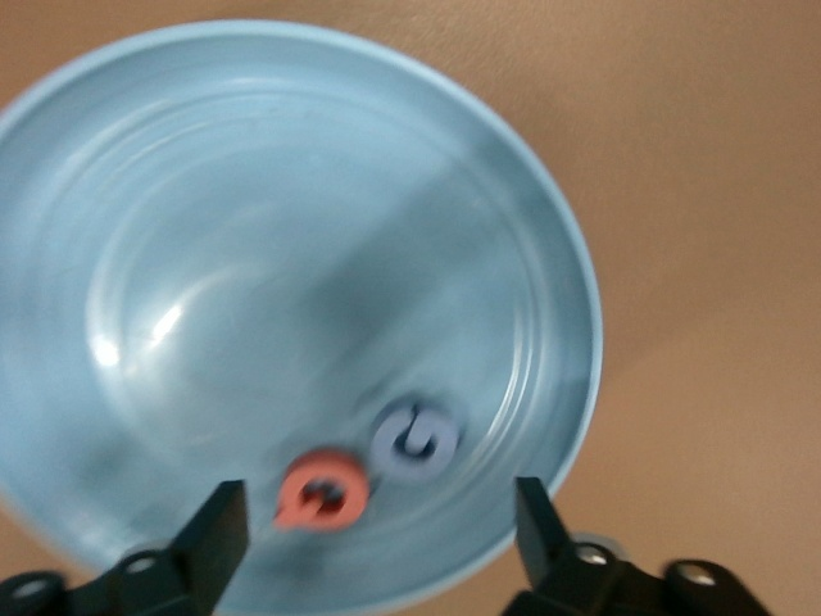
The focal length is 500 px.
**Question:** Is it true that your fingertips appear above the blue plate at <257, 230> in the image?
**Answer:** No.

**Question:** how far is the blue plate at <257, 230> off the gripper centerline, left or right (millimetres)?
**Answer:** Maybe 39 mm left.

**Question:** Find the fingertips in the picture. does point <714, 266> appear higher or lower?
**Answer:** Point <714, 266> is higher in the picture.

